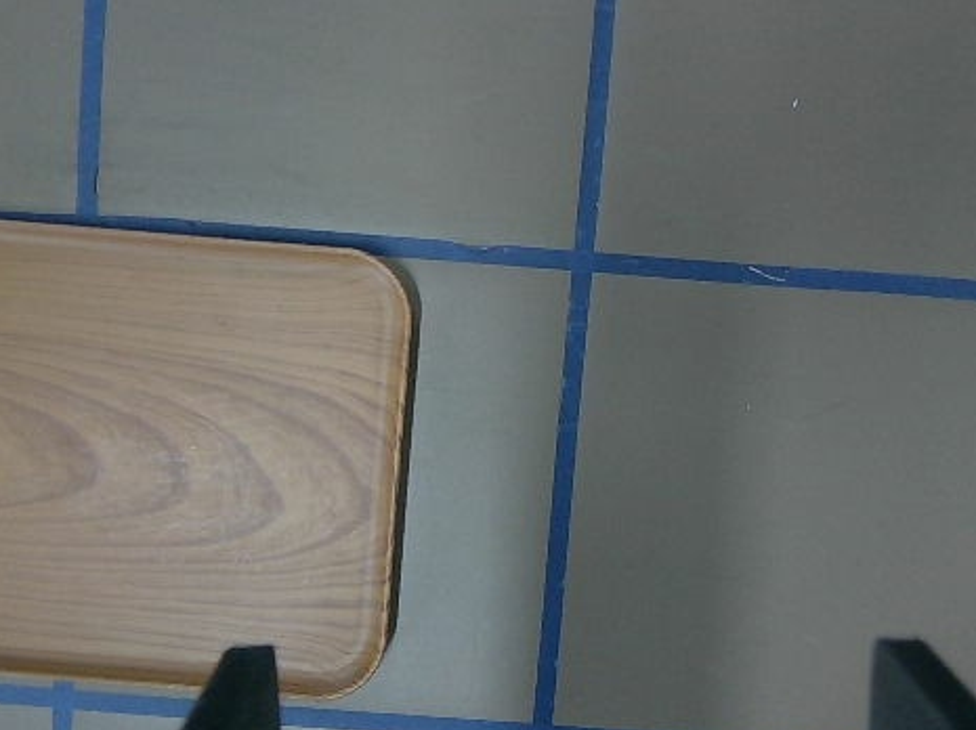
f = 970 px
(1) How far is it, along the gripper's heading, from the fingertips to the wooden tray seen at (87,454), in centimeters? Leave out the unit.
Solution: 32
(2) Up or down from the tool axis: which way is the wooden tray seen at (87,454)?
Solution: down
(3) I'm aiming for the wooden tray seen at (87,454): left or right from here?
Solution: left
